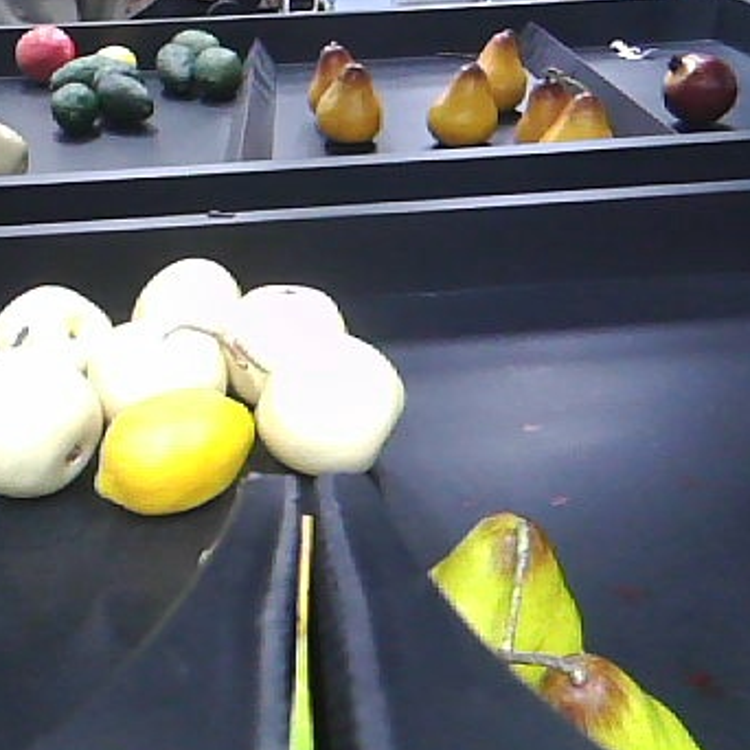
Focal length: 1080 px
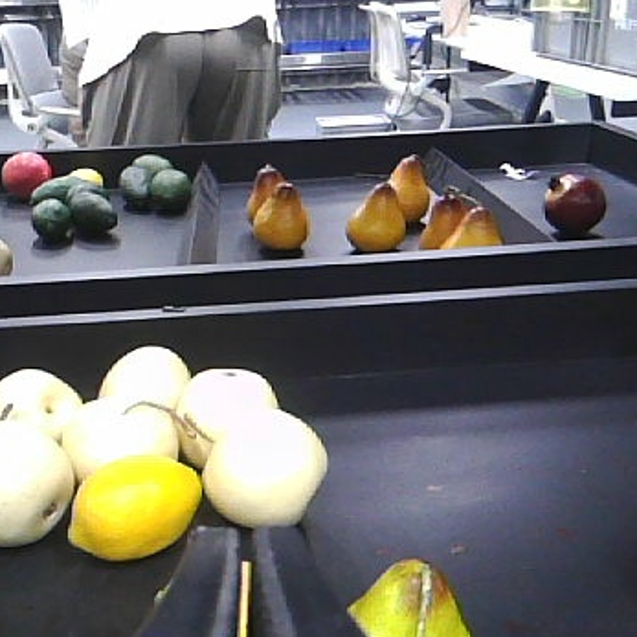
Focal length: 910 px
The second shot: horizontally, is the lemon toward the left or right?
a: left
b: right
a
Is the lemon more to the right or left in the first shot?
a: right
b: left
b
